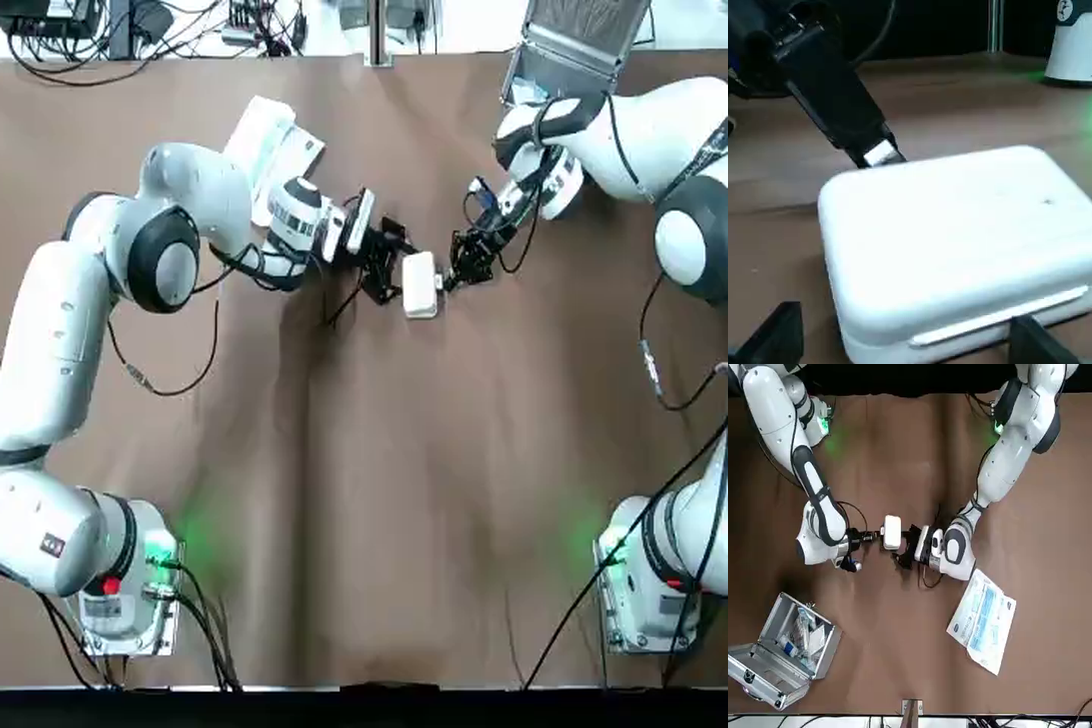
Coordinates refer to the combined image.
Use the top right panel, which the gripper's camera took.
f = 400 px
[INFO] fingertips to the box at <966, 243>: 0.040 m
